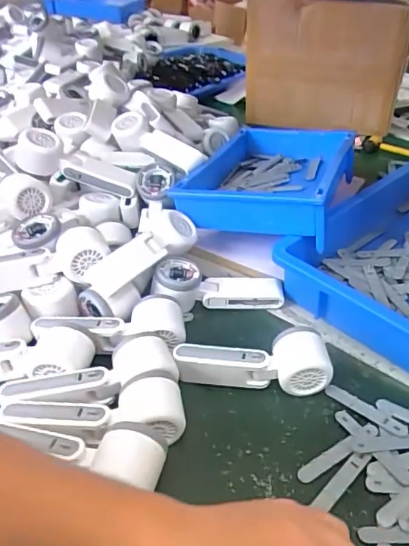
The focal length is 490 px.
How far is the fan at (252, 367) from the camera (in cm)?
53.2
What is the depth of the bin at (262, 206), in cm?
77.5
